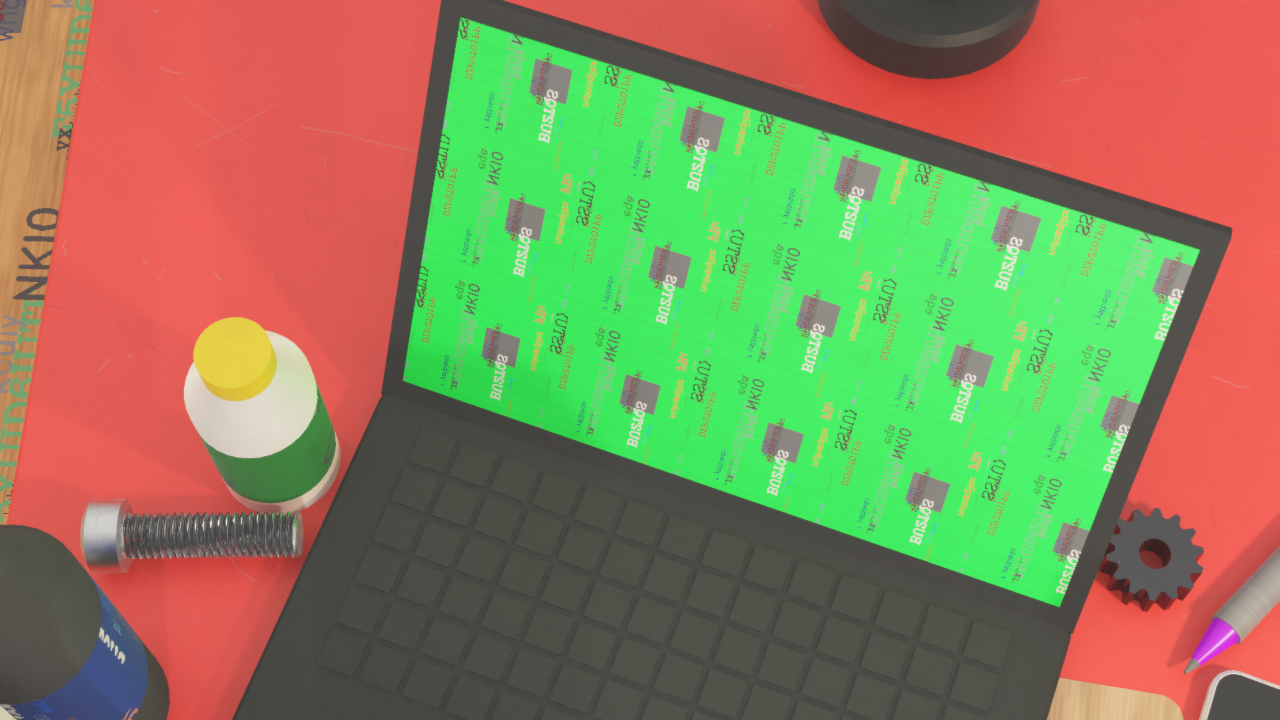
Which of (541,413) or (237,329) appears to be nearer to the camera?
(237,329)

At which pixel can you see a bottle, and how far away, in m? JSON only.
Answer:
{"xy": [261, 417], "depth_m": 0.816}

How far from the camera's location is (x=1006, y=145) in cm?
96.5

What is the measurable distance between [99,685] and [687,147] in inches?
11.80

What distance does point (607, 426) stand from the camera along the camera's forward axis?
0.874 m

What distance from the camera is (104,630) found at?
0.759m

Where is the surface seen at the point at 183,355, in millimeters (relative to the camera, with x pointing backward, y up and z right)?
(-925, 2, -203)

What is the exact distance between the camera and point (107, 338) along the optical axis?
929mm

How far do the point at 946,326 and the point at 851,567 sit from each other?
0.121m

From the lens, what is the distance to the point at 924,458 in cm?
83.6

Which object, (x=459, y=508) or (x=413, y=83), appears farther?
(x=413, y=83)

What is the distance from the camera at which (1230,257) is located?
3.084 ft

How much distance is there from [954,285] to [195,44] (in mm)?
405

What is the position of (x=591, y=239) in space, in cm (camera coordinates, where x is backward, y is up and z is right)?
(-83.3, 4.8, -1.9)

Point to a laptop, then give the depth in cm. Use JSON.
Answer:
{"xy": [728, 406], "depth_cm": 85.2}

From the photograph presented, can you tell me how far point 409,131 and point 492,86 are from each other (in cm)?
16.5

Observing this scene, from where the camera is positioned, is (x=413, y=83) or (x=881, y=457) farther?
(x=413, y=83)

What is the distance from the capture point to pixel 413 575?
0.866 meters

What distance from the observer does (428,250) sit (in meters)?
0.859
